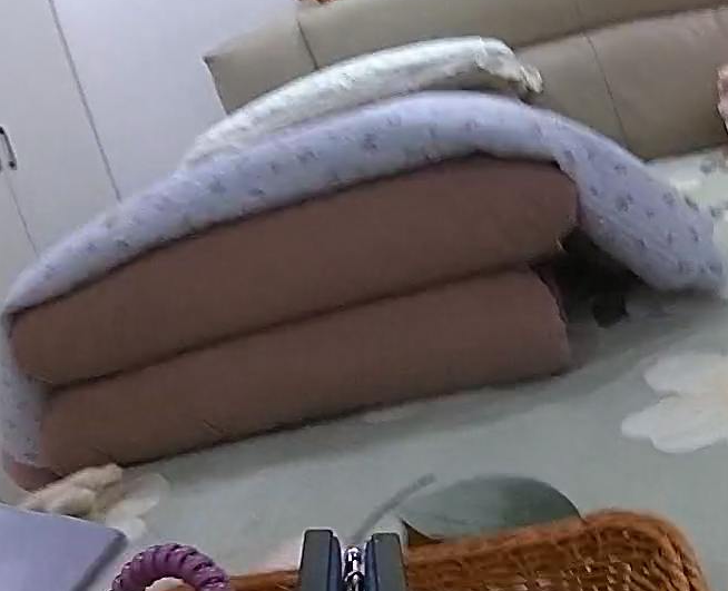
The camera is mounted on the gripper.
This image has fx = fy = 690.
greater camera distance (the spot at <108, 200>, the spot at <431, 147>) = the spot at <108, 200>
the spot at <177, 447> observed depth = 716 millimetres
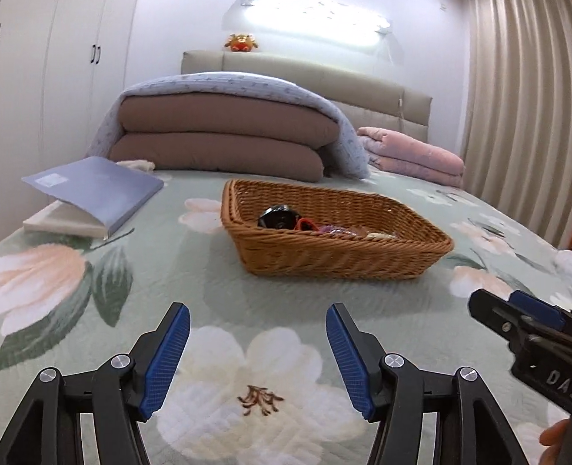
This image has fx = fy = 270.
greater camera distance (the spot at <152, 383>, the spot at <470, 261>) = the spot at <470, 261>
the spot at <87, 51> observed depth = 983 millimetres
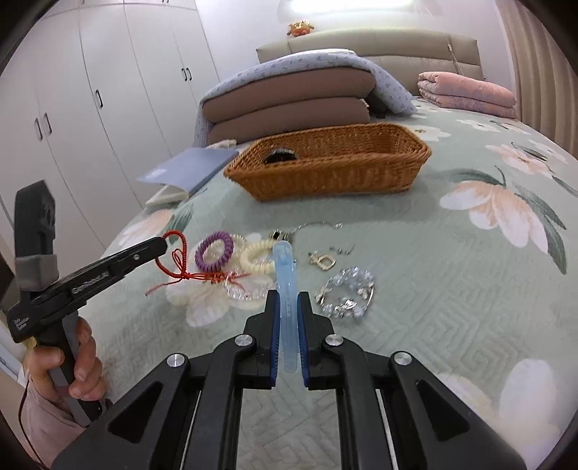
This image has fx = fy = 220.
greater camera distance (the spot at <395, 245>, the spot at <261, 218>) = the spot at <261, 218>
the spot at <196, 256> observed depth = 253 millimetres
